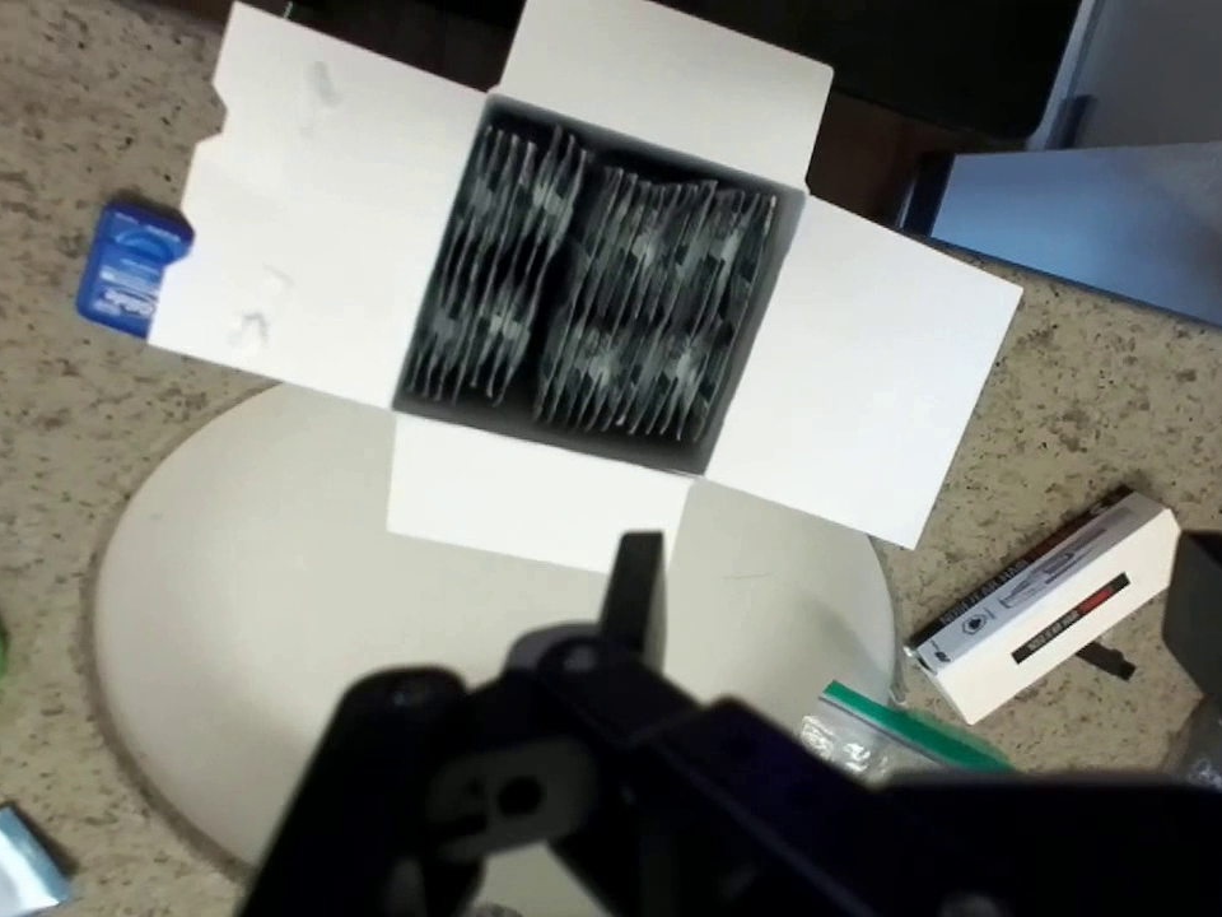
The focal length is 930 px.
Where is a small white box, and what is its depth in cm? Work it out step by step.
Location: (1095, 571)
Edge pixels: (934, 683), (1173, 515)
Size in the image = √((1173 - 934)² + (683 - 515)²) = 292 px
Real size ≈ 15.6 cm
Depth = focal length · real size / size in the image = 930 · 15.6 / 292 = 49.7 cm
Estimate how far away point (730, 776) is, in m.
0.09
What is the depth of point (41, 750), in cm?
44.7
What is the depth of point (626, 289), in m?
0.32
